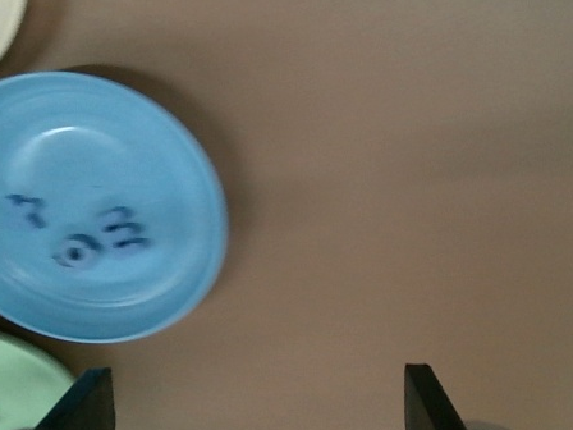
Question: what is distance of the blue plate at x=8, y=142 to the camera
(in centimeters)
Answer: 33.2

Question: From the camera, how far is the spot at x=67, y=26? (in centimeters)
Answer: 30.8

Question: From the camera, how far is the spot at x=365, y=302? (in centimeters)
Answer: 39.3

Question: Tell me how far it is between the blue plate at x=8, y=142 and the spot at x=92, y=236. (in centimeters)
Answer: 8.5

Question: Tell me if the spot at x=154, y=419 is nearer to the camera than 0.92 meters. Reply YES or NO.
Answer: YES.

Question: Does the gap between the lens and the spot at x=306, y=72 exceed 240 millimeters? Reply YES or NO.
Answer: YES.

